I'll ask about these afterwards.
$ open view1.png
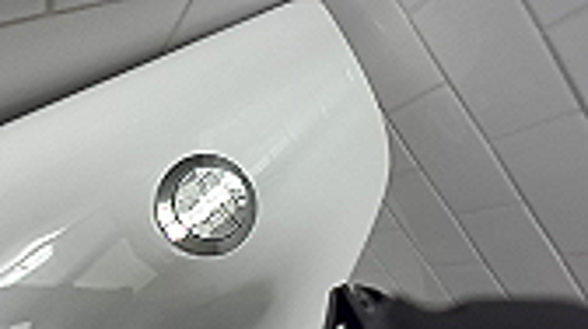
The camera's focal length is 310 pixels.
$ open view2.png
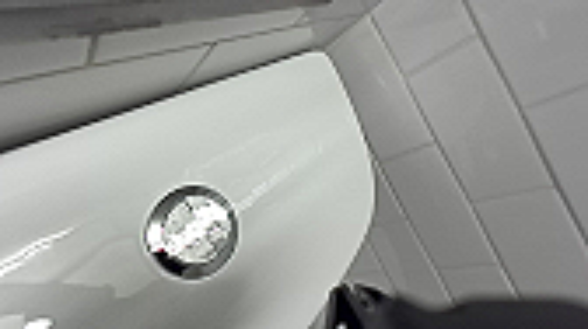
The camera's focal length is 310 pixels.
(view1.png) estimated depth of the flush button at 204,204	17.6 cm
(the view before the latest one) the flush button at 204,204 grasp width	5.5 cm
